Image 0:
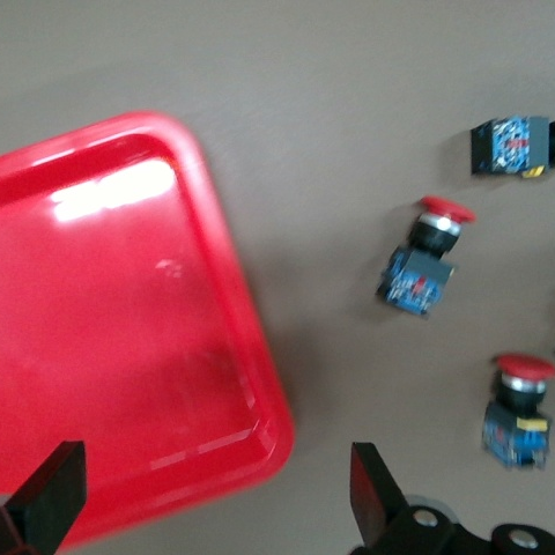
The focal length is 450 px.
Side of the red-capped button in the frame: right.
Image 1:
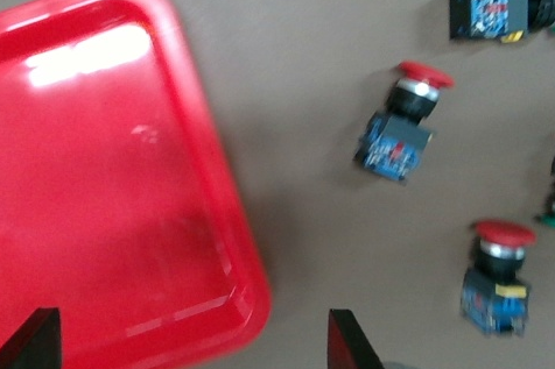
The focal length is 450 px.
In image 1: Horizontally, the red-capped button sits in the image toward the right.
